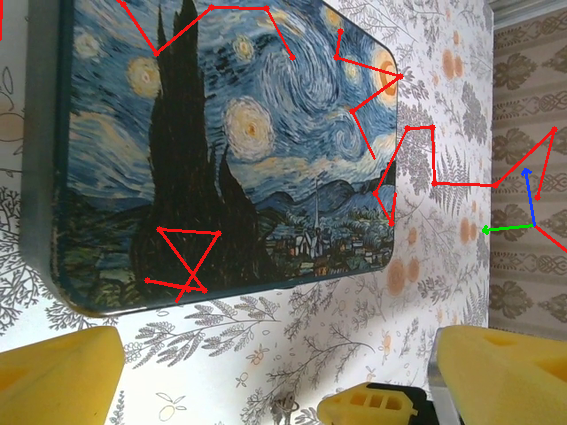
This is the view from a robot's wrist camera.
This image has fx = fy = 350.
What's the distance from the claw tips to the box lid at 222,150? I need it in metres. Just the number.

0.066

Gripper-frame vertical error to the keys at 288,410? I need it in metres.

down: 0.167

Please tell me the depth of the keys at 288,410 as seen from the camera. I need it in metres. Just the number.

0.250

